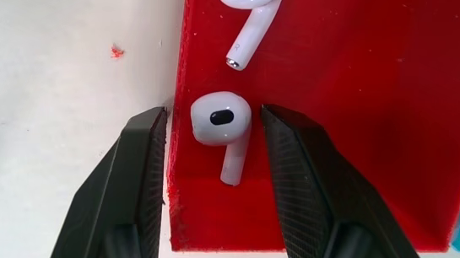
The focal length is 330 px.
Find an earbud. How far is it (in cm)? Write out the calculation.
Pixel: (220, 114)
Edge pixels: (196, 138), (248, 138)
Apparent size = 248 - 196 = 52 px
Actual size ~ 1.5 cm
Distance = focal length * actual size / apparent size = 330 * 1.5 / 52 = 9.5 cm
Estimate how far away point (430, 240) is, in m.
0.085
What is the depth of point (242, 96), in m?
0.102
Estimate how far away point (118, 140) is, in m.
0.076
